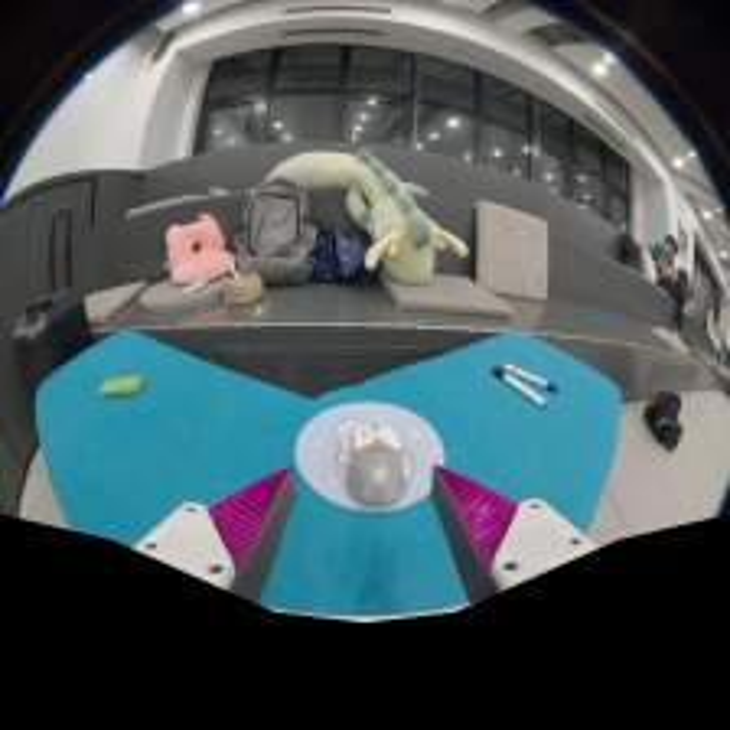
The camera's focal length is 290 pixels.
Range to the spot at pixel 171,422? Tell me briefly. Around 14.7 inches.
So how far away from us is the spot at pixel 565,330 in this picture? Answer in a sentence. The spot at pixel 565,330 sits about 36.1 inches away.
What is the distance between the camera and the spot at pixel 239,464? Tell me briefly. About 12.9 inches.
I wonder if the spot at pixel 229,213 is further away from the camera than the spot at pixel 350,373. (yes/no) yes
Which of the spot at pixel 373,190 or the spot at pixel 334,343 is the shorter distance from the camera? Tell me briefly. the spot at pixel 334,343
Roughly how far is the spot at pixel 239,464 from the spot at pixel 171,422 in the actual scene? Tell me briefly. Just about 6.3 inches.
